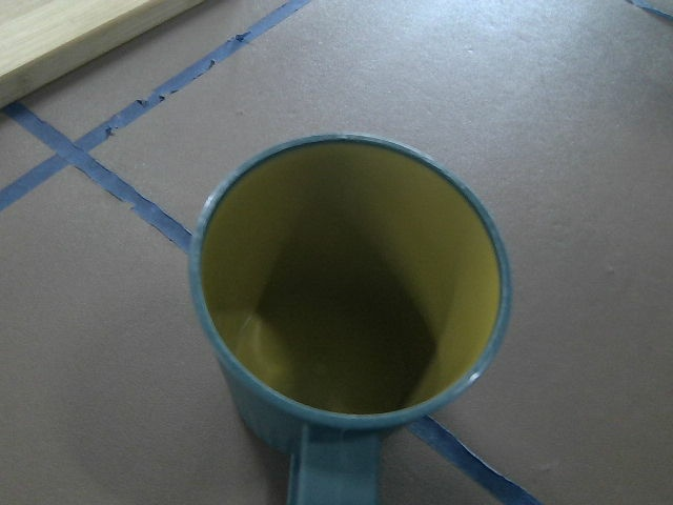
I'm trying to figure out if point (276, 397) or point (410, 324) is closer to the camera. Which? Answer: point (276, 397)
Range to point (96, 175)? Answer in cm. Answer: 23.9
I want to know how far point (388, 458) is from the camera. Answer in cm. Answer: 19.2
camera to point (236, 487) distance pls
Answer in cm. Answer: 18.0
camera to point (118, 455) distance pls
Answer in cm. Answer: 18.0
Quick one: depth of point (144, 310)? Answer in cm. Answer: 20.9
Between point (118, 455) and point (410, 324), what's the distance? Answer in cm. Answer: 12.1
